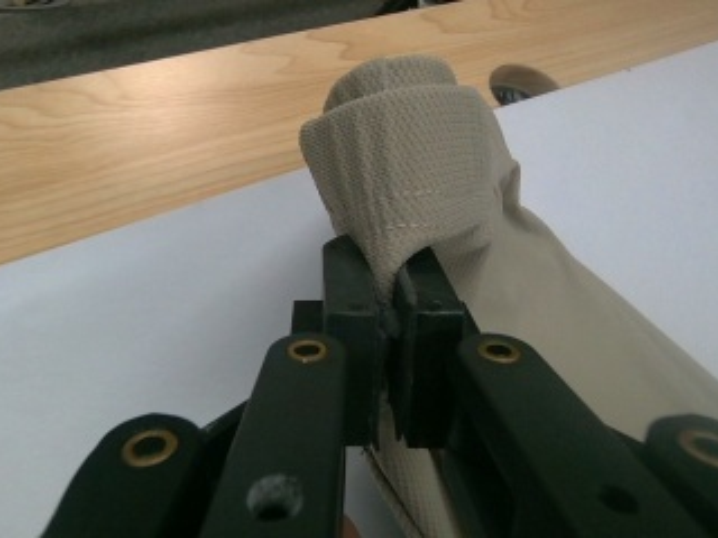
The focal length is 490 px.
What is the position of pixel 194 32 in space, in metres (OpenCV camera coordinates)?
(-0.416, -0.597, 1.196)

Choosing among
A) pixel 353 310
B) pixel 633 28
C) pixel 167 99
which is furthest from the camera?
pixel 633 28

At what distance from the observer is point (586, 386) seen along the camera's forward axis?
7.22 inches

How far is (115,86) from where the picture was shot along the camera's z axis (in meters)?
0.22

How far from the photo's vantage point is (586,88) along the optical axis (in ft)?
0.90

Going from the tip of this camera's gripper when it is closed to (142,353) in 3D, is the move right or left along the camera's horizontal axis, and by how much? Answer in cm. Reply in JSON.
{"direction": "left", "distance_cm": 7.0}

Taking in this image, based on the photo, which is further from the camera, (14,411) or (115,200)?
(115,200)

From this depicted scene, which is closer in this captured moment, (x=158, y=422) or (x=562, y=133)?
(x=158, y=422)

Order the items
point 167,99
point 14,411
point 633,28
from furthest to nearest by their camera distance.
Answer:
1. point 633,28
2. point 167,99
3. point 14,411

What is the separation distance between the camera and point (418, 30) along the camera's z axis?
29.9 centimetres

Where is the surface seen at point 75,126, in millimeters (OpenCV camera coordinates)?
(-127, -64, 207)

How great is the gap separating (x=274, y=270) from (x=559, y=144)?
16.0 centimetres

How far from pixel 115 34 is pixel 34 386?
4.129ft

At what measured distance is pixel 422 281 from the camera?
0.09 metres

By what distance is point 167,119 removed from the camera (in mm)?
221

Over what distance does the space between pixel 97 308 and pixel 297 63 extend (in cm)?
17.1

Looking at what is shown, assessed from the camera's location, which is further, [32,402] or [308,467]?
[32,402]

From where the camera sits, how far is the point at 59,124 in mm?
206

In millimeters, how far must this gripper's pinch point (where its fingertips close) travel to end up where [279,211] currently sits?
86

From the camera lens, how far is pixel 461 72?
0.29 meters

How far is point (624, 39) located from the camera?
34.5 cm

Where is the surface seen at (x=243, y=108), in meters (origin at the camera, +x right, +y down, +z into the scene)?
(-0.057, -0.079, 0.236)

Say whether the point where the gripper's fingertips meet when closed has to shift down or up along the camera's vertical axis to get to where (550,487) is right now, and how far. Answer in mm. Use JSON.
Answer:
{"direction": "down", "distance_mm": 20}

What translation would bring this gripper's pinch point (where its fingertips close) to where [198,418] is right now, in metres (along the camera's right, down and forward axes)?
(-0.050, 0.043, 0.031)

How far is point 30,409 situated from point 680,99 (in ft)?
1.14

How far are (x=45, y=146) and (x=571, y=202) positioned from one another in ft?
0.77

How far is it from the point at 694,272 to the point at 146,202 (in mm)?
239
